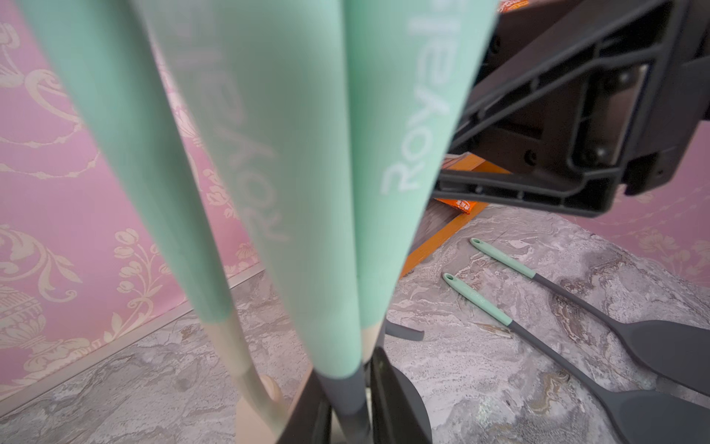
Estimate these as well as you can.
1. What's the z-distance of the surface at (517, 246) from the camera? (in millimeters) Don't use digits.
four hundred seventy millimetres
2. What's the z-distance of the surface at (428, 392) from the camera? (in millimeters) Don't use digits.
three hundred ten millimetres
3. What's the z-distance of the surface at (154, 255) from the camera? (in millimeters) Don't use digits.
three hundred fifty-six millimetres
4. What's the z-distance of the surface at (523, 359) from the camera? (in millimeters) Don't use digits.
three hundred thirty-three millimetres
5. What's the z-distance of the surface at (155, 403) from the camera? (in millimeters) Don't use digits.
three hundred eleven millimetres
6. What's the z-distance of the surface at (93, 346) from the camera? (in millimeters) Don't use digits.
three hundred sixty-three millimetres
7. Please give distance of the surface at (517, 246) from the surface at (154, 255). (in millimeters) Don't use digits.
six hundred six millimetres
